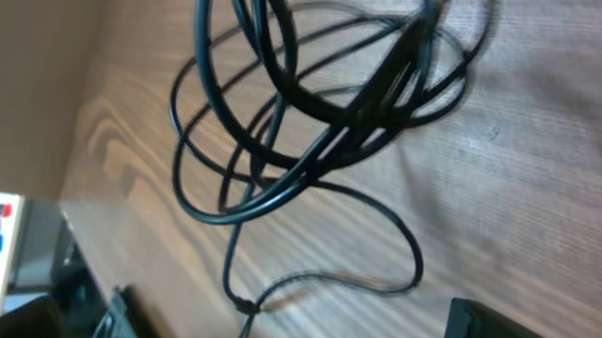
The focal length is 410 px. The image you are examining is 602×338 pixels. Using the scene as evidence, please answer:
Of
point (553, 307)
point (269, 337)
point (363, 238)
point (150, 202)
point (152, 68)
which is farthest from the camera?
point (152, 68)

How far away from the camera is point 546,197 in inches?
7.09

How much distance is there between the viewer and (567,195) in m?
0.17

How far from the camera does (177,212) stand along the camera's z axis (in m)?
0.40

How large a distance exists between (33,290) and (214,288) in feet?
7.35

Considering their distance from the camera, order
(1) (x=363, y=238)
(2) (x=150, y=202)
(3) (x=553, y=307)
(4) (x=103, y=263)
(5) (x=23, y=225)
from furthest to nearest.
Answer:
1. (5) (x=23, y=225)
2. (4) (x=103, y=263)
3. (2) (x=150, y=202)
4. (1) (x=363, y=238)
5. (3) (x=553, y=307)

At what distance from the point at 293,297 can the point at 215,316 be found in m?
0.10

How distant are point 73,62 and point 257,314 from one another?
24.27 inches

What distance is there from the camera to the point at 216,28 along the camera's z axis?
0.39 m

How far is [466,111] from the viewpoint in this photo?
209 millimetres

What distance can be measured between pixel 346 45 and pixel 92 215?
49.9 centimetres

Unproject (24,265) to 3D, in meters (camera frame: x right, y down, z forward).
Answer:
(-1.457, 0.511, 1.999)

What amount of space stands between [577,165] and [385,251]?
98 mm

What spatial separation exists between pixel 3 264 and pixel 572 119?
223.5 cm

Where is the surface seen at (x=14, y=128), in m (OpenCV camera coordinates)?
(-0.500, -0.070, 0.661)

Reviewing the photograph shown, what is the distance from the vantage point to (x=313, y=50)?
0.29 m

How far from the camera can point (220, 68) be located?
0.38 meters

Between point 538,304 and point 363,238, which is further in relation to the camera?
point 363,238

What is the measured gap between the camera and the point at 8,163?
67.2cm

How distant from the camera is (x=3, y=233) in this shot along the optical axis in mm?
1721

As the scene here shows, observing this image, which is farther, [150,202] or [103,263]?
[103,263]

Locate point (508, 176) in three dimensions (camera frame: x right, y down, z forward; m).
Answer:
(0.092, 0.003, 0.192)

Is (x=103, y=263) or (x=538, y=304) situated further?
(x=103, y=263)
